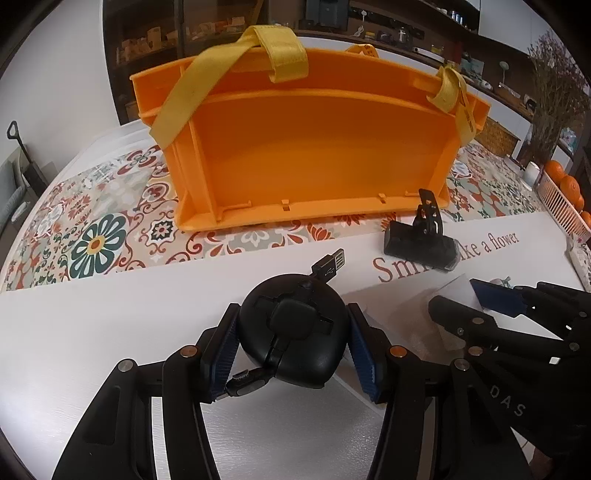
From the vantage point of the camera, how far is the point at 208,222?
178mm

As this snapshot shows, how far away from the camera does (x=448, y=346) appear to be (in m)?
0.128

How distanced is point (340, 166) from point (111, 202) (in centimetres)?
28.8

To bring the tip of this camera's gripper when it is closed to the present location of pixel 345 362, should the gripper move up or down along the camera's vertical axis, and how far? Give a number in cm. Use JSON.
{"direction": "down", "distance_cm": 3.4}

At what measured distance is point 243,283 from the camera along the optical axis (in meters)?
0.165

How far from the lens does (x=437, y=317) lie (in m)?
0.126

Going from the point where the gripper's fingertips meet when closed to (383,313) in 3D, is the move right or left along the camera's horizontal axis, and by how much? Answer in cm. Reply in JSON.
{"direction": "right", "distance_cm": 6.7}

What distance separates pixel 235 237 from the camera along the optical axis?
19.3 cm

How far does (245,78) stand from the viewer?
0.100 metres

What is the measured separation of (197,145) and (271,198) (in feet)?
0.267

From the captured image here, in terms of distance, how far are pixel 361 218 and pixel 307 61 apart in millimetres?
153

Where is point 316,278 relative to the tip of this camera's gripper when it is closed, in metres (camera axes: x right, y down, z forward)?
(0.014, -0.019, -0.005)

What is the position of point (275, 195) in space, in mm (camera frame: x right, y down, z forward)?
(-14, -47, 188)

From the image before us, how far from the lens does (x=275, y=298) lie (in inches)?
4.12

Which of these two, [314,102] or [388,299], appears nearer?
[314,102]

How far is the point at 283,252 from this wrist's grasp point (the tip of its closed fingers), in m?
0.064

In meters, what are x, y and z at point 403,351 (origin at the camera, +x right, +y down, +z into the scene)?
(0.042, 0.038, 0.072)

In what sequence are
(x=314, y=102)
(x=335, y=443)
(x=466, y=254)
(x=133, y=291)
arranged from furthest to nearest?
(x=466, y=254), (x=133, y=291), (x=314, y=102), (x=335, y=443)

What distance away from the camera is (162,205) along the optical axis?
220 millimetres

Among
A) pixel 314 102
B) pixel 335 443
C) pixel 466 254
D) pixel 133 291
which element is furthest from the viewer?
pixel 466 254

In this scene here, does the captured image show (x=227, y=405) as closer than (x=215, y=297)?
Yes

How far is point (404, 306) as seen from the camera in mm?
155

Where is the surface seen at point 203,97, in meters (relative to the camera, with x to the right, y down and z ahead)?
(-0.049, -0.084, 0.096)

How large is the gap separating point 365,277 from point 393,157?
0.352ft

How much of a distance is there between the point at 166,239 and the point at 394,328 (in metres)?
0.208

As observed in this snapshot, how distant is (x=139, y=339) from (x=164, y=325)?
0.97 inches

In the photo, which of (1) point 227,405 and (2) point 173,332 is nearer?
(1) point 227,405
